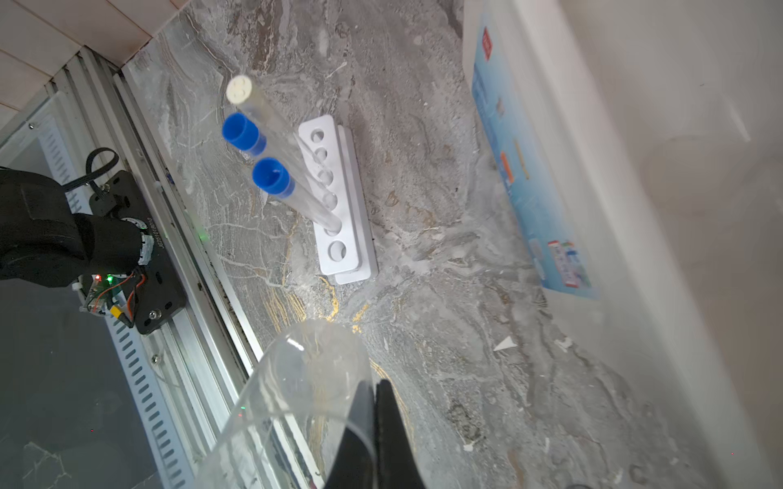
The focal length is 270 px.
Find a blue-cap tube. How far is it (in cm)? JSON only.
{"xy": [243, 135], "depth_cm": 14.1}
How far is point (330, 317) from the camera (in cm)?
28.9
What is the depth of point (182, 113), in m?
0.362
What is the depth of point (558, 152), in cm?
11.6
